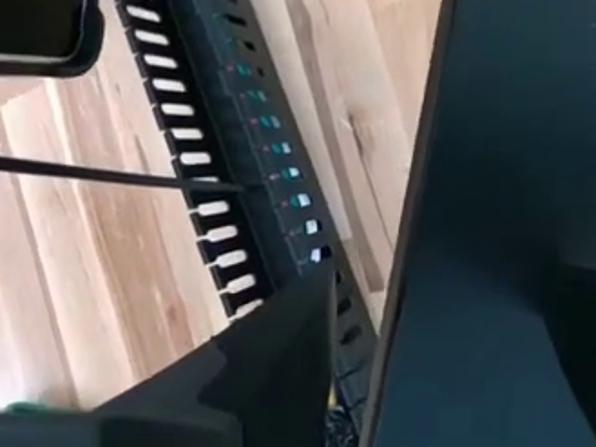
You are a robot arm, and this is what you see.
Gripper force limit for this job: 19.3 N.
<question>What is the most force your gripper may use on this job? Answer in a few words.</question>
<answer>19.3 N</answer>
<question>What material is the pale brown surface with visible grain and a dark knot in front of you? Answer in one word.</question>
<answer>Wood</answer>
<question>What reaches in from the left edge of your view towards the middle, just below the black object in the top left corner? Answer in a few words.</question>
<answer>A thin dark rod</answer>
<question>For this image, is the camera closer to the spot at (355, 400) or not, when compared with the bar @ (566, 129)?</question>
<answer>No.</answer>
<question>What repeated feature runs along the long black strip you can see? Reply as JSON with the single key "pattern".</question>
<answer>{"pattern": "row of slots"}</answer>
